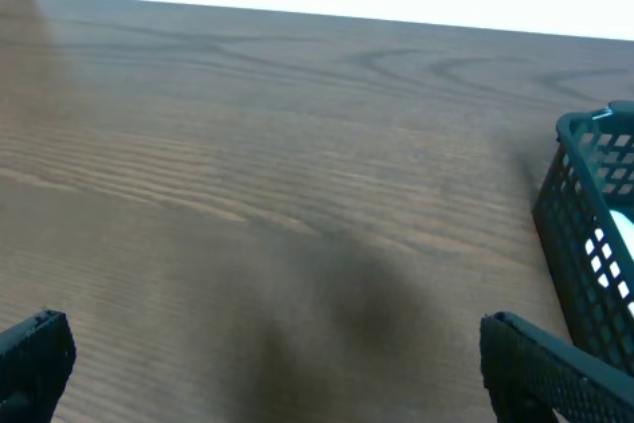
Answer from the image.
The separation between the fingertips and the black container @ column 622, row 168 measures 35.1 cm.
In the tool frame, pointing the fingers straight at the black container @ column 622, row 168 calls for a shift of 26.4 cm to the right and 6.0 cm down.
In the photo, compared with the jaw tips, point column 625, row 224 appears higher.
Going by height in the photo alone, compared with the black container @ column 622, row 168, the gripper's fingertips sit lower.
